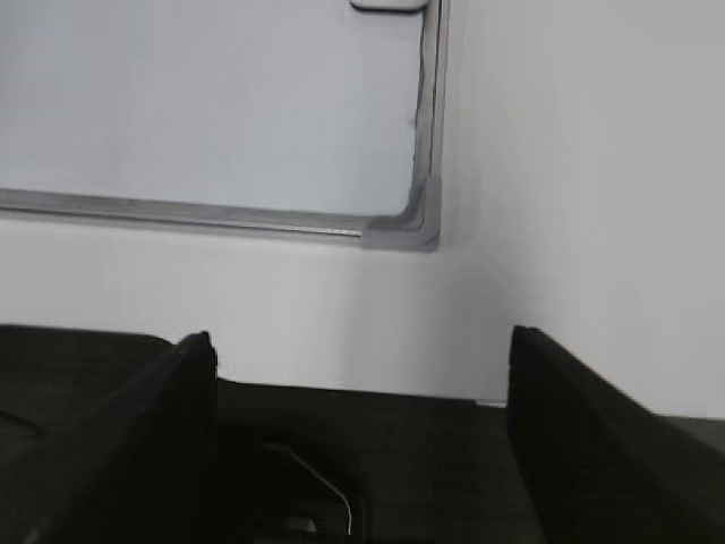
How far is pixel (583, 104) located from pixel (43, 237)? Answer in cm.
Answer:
35.6 cm.
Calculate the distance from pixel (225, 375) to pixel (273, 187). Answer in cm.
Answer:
11.8 cm.
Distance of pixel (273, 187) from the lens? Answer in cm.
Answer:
35.1 cm.
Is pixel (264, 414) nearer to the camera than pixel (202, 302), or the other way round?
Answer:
Pixel (202, 302).
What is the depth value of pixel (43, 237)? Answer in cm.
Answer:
35.3 cm.
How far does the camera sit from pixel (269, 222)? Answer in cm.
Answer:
33.9 cm.
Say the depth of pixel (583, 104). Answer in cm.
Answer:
36.4 cm.
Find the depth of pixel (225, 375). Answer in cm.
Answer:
32.6 cm.
